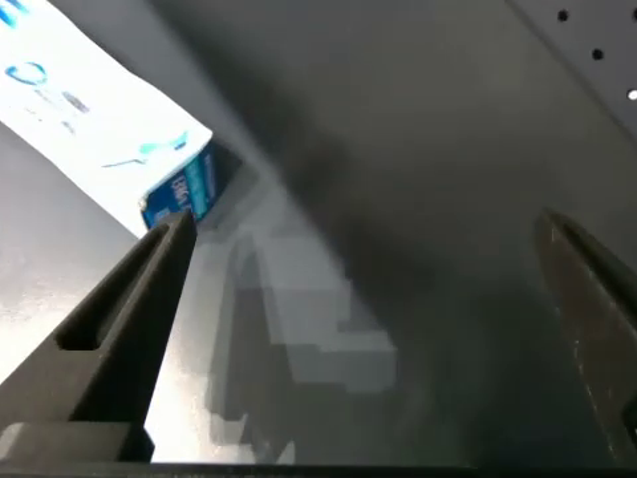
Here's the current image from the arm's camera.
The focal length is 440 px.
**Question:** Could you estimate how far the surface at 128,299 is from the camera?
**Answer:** About 3.8 in

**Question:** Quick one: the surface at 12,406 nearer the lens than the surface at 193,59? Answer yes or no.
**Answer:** Yes

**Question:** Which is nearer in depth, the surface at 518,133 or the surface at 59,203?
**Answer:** The surface at 59,203

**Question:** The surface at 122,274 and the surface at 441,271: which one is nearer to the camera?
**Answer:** The surface at 122,274

